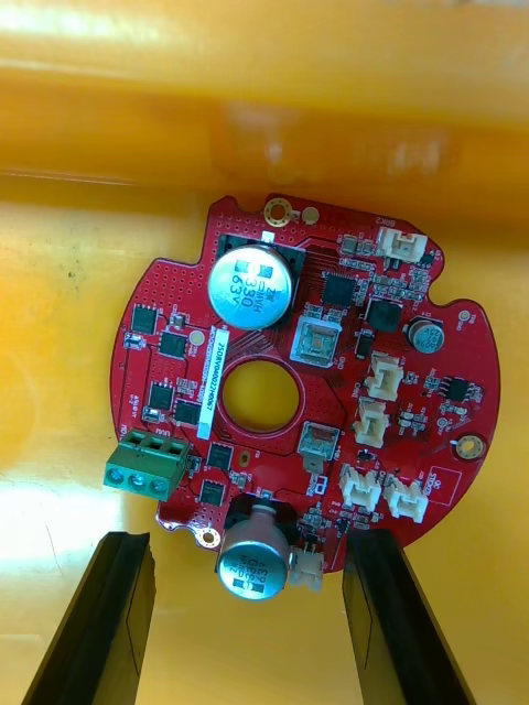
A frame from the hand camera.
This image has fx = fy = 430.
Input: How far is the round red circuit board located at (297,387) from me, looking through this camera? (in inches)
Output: About 4.0 inches
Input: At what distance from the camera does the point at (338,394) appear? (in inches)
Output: About 3.9 inches
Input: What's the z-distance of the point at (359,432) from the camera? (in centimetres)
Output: About 9.4 centimetres
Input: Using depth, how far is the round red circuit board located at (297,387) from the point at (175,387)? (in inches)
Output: About 1.1 inches
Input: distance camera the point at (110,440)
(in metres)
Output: About 0.112 metres
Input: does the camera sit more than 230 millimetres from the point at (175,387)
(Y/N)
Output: N
